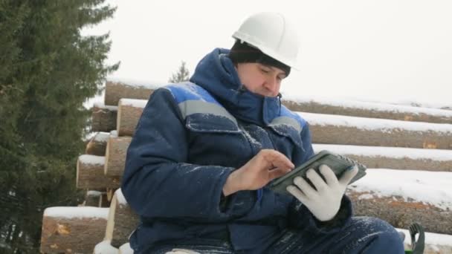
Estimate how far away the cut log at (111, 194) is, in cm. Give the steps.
Edge pixels: (115, 188), (108, 201)
Real size ≈ 13.7 cm
Size in pixels = √((115 − 108)² + (201 − 188)²) = 15 px
Focal length ≈ 450 px
Depth = focal length × real size / size in pixels = 450 × 13.7 / 15 = 411.0 cm
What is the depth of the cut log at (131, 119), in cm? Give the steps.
Edge pixels: (130, 98), (130, 136)
Real size ≈ 31.0 cm
Size in pixels = 136 − 98 = 38 px
Depth = focal length × real size / size in pixels = 450 × 31.0 / 38 = 367.1 cm
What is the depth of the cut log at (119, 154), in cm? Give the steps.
Edge pixels: (120, 136), (110, 176)
Real size ≈ 31.6 cm
Size in pixels = √((120 − 110)² + (176 − 136)²) = 41 px
Depth = focal length × real size / size in pixels = 450 × 31.6 / 41 = 346.8 cm
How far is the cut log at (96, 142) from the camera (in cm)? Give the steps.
Edge pixels: (101, 131), (94, 155)
Real size ≈ 25.1 cm
Size in pixels = √((101 − 94)² + (155 − 131)²) = 25 px
Depth = focal length × real size / size in pixels = 450 × 25.1 / 25 = 451.8 cm
